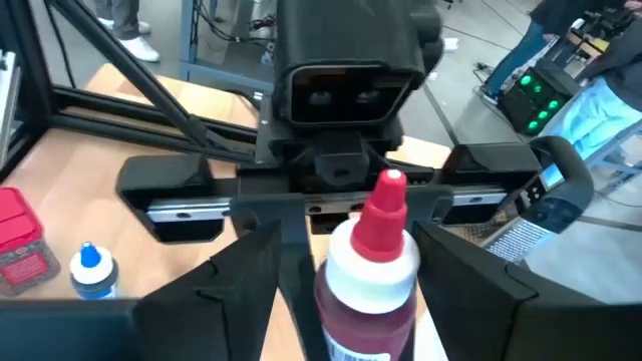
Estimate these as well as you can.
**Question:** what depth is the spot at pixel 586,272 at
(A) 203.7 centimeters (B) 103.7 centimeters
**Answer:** A

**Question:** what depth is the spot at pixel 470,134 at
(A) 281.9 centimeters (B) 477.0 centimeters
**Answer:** A

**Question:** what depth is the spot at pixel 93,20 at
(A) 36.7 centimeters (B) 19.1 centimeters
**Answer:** A

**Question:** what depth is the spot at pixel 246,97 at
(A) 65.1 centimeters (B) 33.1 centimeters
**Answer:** A

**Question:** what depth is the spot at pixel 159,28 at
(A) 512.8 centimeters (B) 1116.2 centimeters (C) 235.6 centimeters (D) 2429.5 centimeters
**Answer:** C

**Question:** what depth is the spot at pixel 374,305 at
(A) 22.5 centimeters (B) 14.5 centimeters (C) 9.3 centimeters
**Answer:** C

